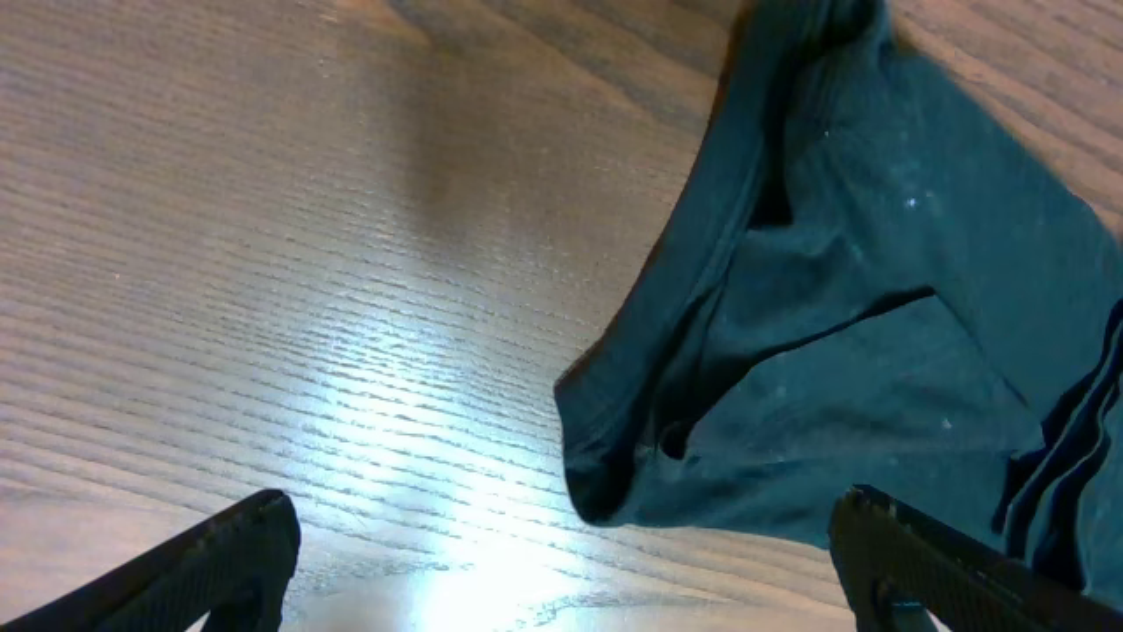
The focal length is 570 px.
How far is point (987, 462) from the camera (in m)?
0.25
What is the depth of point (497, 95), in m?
0.19
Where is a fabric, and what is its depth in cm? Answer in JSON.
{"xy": [851, 341], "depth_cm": 22.4}
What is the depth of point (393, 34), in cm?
18.1
